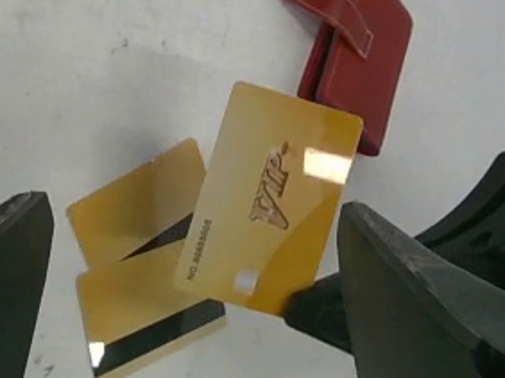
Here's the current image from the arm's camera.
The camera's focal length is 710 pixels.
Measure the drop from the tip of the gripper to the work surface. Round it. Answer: I'd estimate 16 cm.
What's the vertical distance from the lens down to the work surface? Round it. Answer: It's 28 cm up.
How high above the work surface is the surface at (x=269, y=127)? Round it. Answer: It's 9 cm up.
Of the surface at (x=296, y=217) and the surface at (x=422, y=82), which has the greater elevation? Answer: The surface at (x=296, y=217) is higher.
